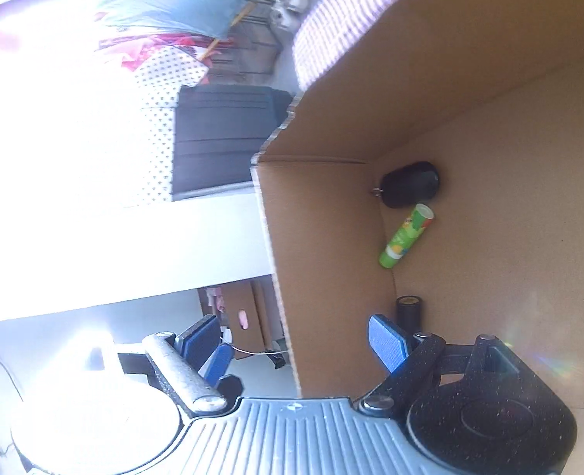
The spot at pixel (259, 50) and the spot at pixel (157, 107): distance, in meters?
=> 0.718 meters
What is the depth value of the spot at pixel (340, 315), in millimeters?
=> 254 millimeters
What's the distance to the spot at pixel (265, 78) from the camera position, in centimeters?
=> 142.7 centimeters
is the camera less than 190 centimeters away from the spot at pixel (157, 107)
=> yes
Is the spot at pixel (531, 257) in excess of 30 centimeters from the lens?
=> no
